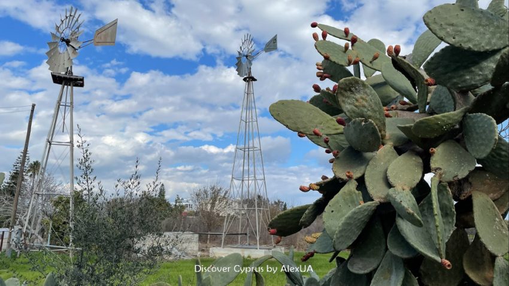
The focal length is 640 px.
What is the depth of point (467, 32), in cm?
309.5
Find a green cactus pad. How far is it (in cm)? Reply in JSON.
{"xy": [461, 67], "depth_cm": 320.4}
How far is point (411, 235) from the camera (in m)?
2.980
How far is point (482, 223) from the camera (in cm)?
306.0
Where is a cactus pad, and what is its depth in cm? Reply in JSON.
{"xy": [490, 224], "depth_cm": 306.0}
